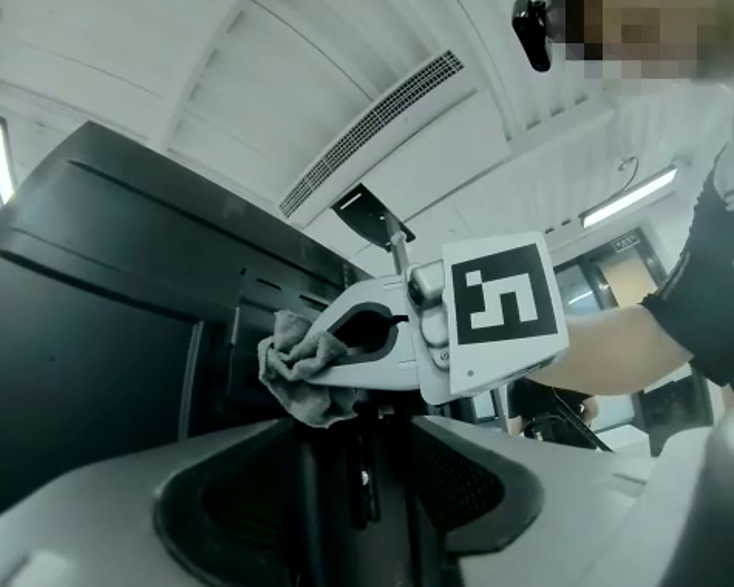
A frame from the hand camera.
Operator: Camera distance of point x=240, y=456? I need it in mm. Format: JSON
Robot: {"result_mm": 55}
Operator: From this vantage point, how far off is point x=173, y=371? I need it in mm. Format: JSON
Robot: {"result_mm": 180}
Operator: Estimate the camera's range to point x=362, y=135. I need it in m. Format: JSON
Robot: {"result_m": 1.152}
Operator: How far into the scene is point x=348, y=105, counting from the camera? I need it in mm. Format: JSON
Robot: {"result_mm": 1204}
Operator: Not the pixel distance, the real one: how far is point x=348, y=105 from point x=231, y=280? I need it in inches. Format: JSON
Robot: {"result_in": 57.2}
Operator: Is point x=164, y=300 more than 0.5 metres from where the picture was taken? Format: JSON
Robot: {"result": false}
